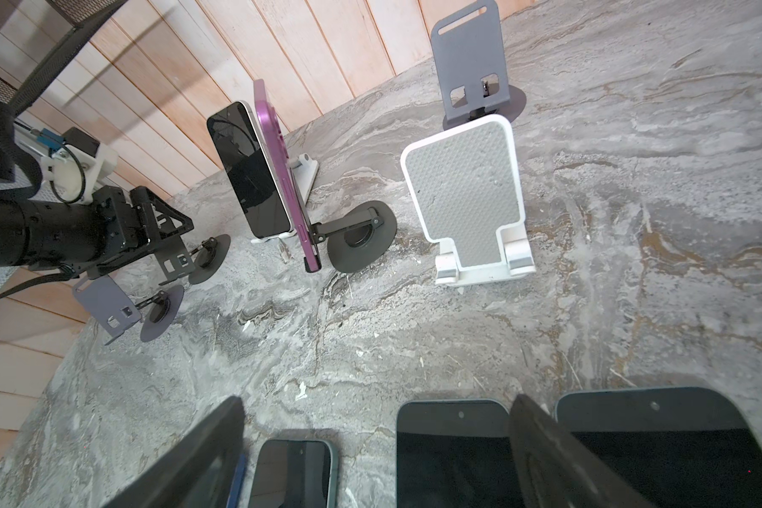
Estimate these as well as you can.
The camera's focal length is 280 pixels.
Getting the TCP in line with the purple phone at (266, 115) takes 2.6 inches left and 3.1 inches up.
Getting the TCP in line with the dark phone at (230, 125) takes 6.4 inches left and 2.3 inches up.
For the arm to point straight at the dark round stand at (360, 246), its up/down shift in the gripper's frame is 1.7 inches down.
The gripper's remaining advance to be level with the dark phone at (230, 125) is 11.4 inches.
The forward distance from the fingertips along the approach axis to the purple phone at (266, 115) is 5.3 inches.
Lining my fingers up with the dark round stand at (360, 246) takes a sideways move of 0.5 inches left.
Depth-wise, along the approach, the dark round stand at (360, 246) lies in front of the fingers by 8.1 inches.
